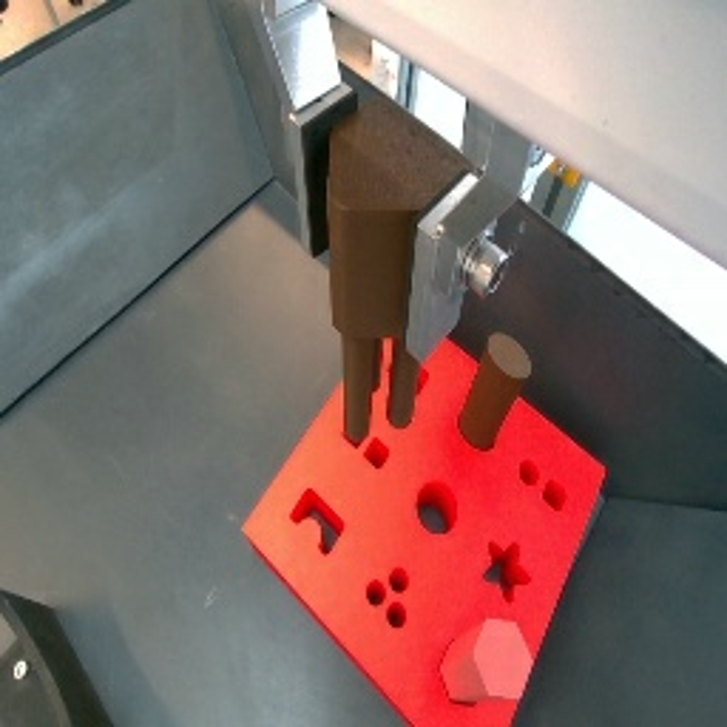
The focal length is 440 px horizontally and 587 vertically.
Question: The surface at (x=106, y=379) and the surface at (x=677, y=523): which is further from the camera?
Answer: the surface at (x=106, y=379)

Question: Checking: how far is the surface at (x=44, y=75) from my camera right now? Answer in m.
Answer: 0.460 m

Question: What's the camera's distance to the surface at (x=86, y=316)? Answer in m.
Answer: 0.487 m

